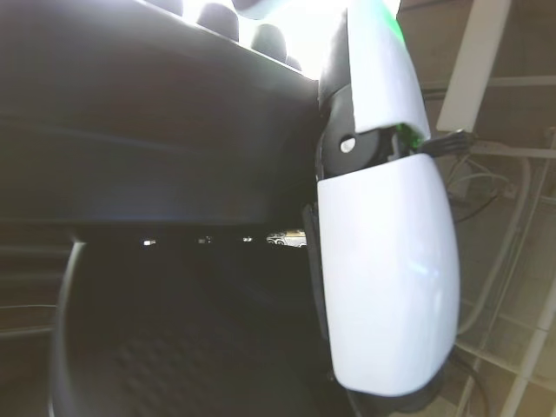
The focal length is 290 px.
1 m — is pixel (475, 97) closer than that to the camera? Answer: No.
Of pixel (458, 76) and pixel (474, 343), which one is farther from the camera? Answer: Pixel (474, 343).
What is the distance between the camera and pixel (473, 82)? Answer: 1.65 m.
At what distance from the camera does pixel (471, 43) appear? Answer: 1.63 m.
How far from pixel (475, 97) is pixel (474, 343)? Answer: 1.68 m.
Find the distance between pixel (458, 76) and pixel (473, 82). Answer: 0.10 m.
